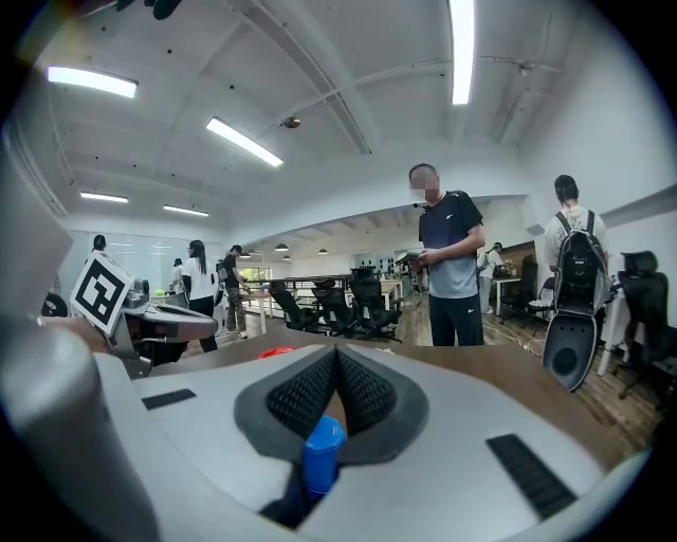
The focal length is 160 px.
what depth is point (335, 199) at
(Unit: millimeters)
3050
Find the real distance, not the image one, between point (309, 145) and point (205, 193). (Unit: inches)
135.5
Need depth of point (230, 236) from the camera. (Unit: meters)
4.871
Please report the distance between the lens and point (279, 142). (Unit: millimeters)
2443
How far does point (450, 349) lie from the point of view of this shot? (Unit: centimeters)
49.2
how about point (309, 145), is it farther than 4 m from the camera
no
